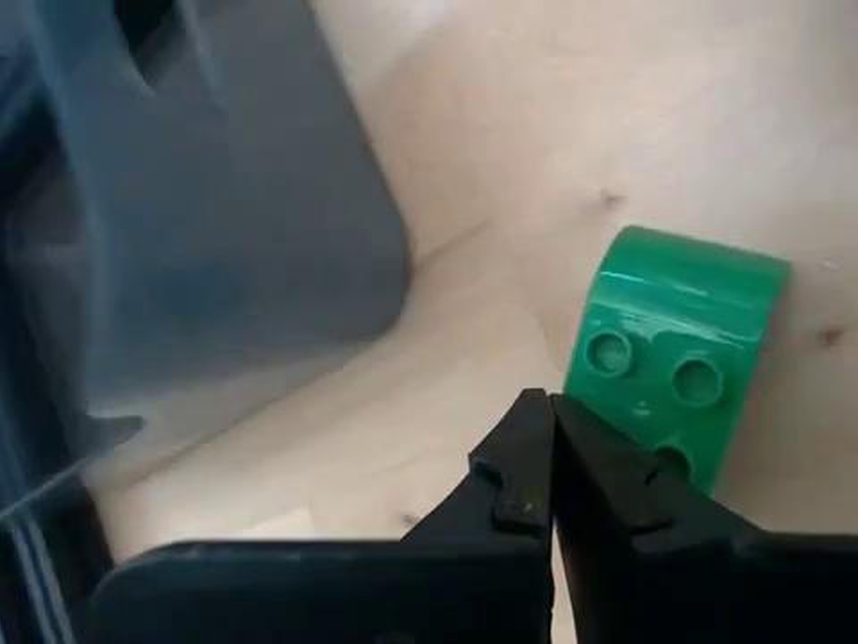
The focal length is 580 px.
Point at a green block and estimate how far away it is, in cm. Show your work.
Position in the image: (671, 372)
Edge pixels: (582, 319), (750, 379)
Size in pixels = sqrt((750 - 582)^2 + (379 - 319)^2) = 178 px
Real size: about 2.9 cm
Depth = focal length * real size / size in pixels = 580 * 2.9 / 178 = 9.4 cm
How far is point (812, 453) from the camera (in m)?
0.109
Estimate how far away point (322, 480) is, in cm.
16.8
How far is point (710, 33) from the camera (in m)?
0.110
